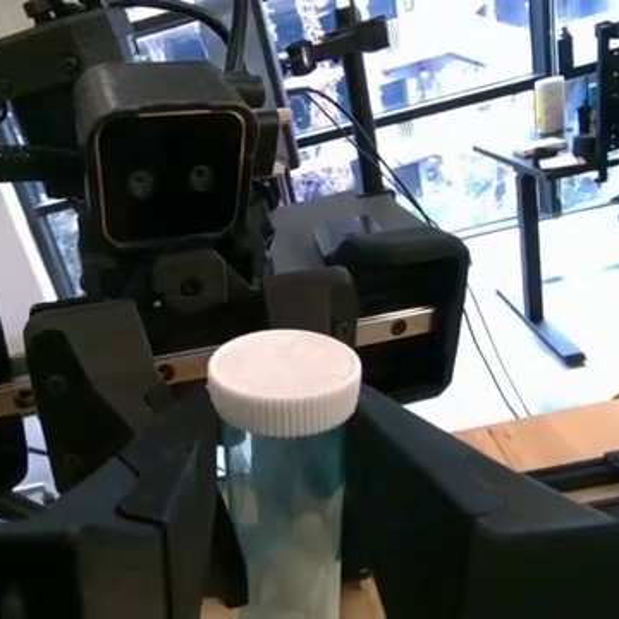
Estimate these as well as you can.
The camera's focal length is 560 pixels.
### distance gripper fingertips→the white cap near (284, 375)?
about 1.7 centimeters

